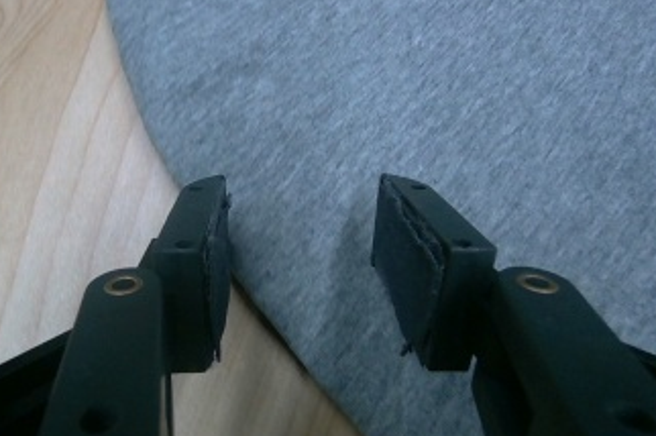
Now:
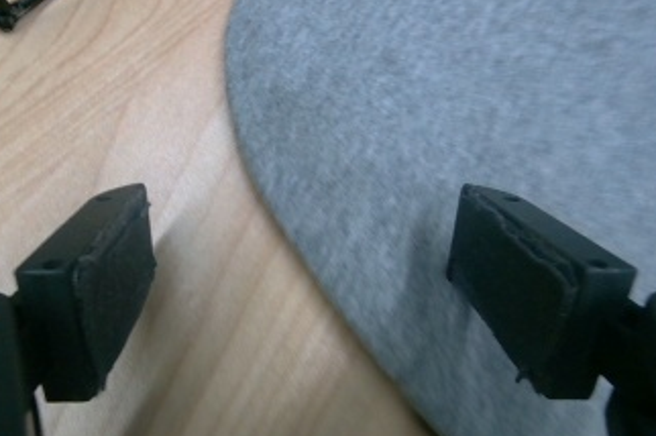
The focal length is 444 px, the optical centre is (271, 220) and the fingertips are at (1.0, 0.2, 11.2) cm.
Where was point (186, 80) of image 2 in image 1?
[40, 76]
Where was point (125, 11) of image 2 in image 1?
out of view
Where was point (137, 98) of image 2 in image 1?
out of view
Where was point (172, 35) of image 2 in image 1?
[20, 42]
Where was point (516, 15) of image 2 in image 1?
out of view
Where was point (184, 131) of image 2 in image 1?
[47, 120]
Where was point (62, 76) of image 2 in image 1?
out of view
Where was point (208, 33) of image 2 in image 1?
[53, 31]
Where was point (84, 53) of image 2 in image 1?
out of view
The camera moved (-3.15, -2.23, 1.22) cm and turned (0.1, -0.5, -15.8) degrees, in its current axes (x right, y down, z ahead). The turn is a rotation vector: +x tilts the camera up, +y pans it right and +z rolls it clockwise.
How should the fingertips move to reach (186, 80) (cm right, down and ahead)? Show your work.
In image 1: (40, 76)
Lens distortion: small
Corrected for the turn = (40, 76) rotated by (-0.1, 0.5, 15.8) degrees = (93, 21)
Shift in x = 93 - 186 = -93 px
Pixels from centre = 93 - 271 = -178 px
Depth = (focal length · move right - pixels from centre · move ahead) / shift = (444 · (-3.15) - (-178) · 1.22) / (-93) = (-1398.6 - (-217.16)) / (-93) = -1181.44 / (-93) = 12.7 cm
Right of the camera = (x - centre x) · depth / focal length = (186 - 271) · 12.7 / 444 = -2.4 cm
Down from the camera = (y - centre y) · depth / focal length = (80 - 220) · 12.7 / 444 = -4.0 cm
Offset = (right, down, depth) - fingertips = (-2.4, -4.0, 12.7) - (1.0, 0.2, 11.2) = (-3.4, -4.2, 1.5) cm
Would the fingertips close on that exact spot? no
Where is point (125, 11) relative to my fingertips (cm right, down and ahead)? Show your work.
In image 1: out of view, so can't triangulate
Estimated depth ≈ 13.2 cm
Right of the camera = (x - centre x) · depth / focal length = (125 - 271) · 13.2 / 444 = -4.3 cm
Down from the camera = (y - centre y) · depth / focal length = (11 - 220) · 13.2 / 444 = -6.2 cm
Offset = (right, down, depth) - fingertips = (-4.3, -6.2, 13.2) - (1.0, 0.2, 11.2) = (-5.3, -6.4, 2.0) cm
Would the fingertips close on that exact spot? no
